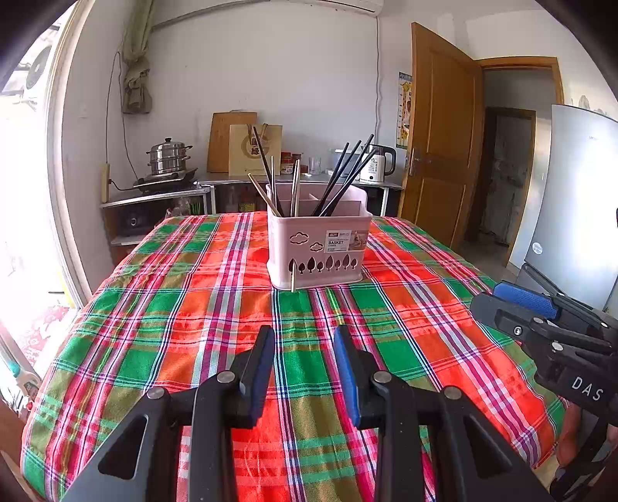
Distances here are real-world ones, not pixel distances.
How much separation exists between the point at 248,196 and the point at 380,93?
1.290 meters

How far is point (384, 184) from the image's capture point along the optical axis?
4.222ft

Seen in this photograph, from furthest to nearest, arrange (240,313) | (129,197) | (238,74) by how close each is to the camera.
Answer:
(238,74), (129,197), (240,313)

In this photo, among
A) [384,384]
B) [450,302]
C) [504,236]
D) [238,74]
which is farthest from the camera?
[504,236]

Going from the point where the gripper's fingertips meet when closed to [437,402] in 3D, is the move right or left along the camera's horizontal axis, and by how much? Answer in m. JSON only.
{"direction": "right", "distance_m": 0.045}

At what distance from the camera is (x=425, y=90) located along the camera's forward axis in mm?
1024

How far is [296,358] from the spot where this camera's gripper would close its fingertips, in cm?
12.3

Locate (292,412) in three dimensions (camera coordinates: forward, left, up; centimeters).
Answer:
(18.2, 1.2, -12.6)

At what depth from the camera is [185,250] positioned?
0.437 m

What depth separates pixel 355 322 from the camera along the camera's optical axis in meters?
0.293

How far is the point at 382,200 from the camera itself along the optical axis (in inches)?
53.87

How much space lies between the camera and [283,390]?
203mm

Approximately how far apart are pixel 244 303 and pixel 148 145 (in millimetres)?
1693

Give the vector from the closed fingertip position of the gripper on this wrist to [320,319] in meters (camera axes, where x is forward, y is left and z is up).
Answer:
(0.164, -0.019, -0.028)

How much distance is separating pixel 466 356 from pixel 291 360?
217mm

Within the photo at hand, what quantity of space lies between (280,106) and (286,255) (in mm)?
1519

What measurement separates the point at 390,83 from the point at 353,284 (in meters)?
1.863

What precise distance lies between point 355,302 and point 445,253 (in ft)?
1.083

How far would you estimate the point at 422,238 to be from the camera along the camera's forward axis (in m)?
0.584

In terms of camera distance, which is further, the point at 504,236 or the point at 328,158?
the point at 504,236

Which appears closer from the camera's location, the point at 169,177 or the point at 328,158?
the point at 169,177

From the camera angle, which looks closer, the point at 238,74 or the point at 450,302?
the point at 450,302

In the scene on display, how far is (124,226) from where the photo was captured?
1.170m

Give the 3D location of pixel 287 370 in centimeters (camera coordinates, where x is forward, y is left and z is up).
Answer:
(22.3, 1.9, -10.1)

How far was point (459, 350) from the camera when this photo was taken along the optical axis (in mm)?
245

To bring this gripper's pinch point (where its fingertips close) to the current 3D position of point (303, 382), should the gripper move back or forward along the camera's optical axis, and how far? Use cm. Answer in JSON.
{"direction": "forward", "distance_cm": 8.2}

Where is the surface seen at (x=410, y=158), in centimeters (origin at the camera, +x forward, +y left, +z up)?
(124.7, -64.4, 68.6)
